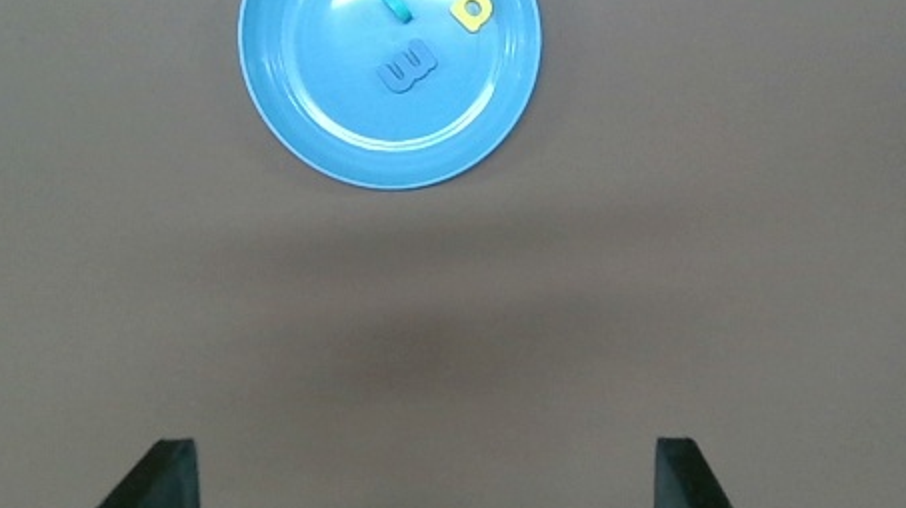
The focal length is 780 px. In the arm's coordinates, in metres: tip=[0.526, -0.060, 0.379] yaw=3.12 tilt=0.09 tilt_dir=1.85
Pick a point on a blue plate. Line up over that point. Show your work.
Blue plate: at (389, 33)
Going straight down, the gripper lands at: (448, 162)
Gap right in the picture ≈ -0.039 m
Gap up in the picture ≈ 0.087 m
Picture right, in the arm's axes = (cos(yaw), sin(yaw)) = (cos(3.12), sin(3.12)) = (-1.000, 0.022)
Picture up, in the arm's axes = (-sin(yaw), cos(yaw)) = (-0.022, -1.000)
Move = gap right × picture right + gap up × picture up = -0.039 × (-1.000, 0.022) + 0.087 × (-0.022, -1.000) = (0.037, -0.088) m
Goal = tip + move = (0.526, -0.060) + (0.037, -0.088) = (0.563, -0.148) m
Length of the move = √(0.037² + (-0.088)²) = 0.095 m
Lined up before the move (within 0.02 m)? 0.095 ≥ 0.02, so no
